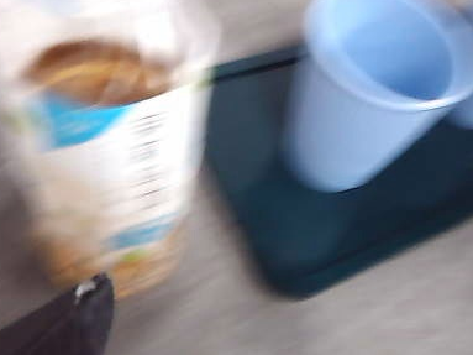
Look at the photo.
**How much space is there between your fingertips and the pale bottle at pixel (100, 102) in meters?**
0.077

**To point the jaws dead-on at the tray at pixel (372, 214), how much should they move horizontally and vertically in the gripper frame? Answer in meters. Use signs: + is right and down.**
0.040, 0.089

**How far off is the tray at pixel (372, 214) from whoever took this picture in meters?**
0.353

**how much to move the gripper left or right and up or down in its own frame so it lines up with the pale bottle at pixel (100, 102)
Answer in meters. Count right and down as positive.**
-0.057, -0.031

